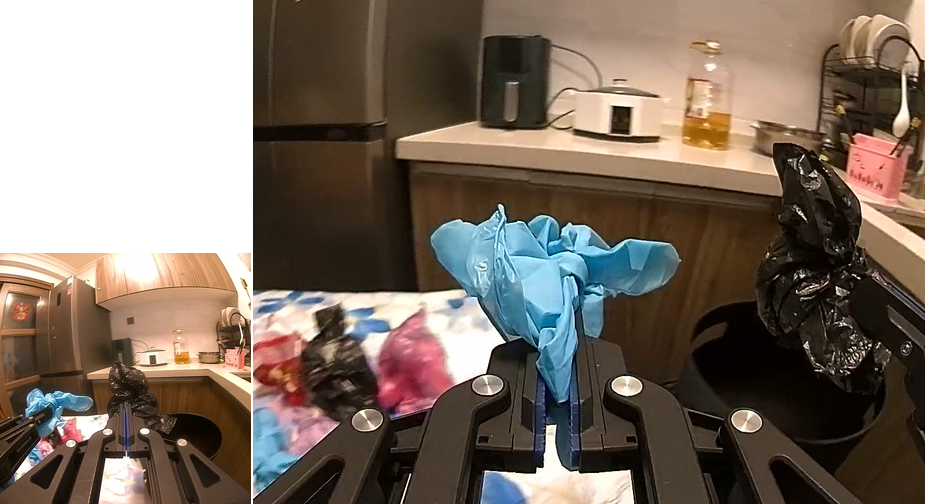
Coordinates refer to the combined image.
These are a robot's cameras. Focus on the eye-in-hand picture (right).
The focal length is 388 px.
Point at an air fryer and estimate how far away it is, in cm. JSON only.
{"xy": [513, 83], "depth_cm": 110.9}
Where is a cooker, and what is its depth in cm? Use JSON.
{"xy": [619, 115], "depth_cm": 104.5}
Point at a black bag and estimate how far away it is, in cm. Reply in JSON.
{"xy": [814, 269], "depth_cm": 14.5}
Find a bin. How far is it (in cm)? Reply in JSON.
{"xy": [739, 357], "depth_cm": 42.1}
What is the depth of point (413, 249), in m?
1.043
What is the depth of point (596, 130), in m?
1.074
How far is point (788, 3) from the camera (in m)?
1.108
